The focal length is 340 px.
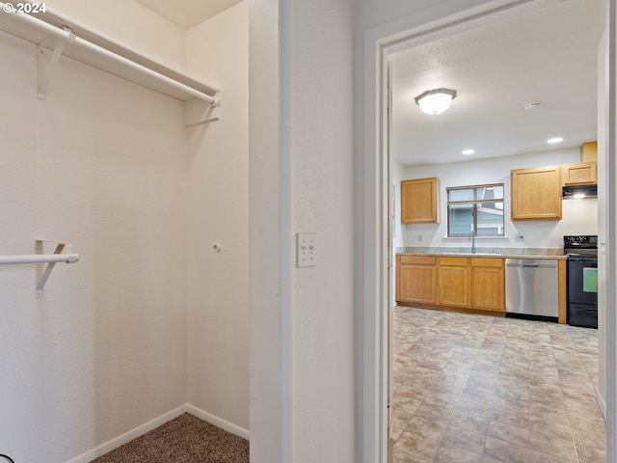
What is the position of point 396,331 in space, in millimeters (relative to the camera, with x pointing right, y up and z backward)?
(1118, -1265, -4270)

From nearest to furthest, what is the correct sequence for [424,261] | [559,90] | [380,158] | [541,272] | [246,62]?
1. [380,158]
2. [246,62]
3. [559,90]
4. [541,272]
5. [424,261]

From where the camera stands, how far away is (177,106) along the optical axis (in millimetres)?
2227

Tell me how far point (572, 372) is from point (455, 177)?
375 centimetres

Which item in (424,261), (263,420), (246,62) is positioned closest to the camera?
(263,420)

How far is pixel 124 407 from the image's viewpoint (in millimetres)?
1921

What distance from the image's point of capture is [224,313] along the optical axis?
2.08m

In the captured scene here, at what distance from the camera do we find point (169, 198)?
2.18m

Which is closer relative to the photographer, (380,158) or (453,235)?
(380,158)

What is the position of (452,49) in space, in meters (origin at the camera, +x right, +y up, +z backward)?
(1.03, 1.30, -2.40)

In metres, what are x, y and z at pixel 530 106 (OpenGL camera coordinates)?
(2.23, 1.25, -3.38)

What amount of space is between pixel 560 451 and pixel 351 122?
83.3 inches

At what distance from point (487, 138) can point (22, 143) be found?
15.8 ft

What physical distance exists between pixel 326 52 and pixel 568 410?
2741 mm

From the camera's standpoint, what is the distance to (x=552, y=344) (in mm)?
3686

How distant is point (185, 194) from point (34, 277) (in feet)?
3.11

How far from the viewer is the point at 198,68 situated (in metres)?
2.20

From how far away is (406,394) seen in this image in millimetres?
2553

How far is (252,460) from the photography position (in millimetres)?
1089

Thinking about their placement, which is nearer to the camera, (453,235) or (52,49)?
(52,49)

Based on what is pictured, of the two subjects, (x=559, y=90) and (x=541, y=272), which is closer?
(x=559, y=90)

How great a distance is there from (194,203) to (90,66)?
912mm

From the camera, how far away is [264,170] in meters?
1.07
